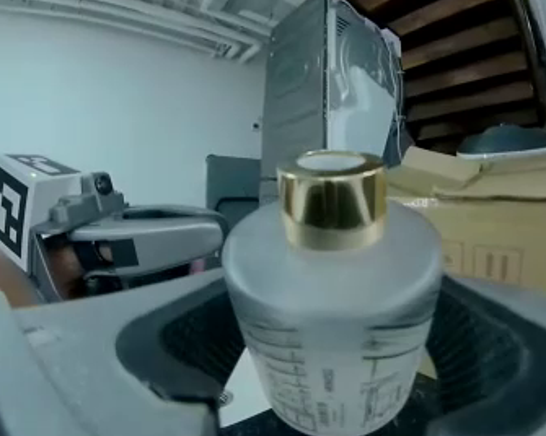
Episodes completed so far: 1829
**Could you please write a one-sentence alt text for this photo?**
A frosted bottle with a shiny gold collar is held by a dark gripper, with a cardboard box and another gripper device in the background.

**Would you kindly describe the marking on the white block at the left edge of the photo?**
A black-and-white square marker pattern

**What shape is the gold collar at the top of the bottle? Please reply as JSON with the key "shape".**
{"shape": "cylindrical"}

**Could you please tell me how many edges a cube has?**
12 edges

**Compared to the surface at x=382, y=26, how much farther from the lens is the surface at x=273, y=5?**
37.9 inches

**The surface at x=251, y=17 nearer to the lens than the bottle at x=331, y=326?**
no

**Where along the depth axis is the surface at x=515, y=5, counting from the camera?**
23.6 inches

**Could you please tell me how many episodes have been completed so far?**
1829 episodes

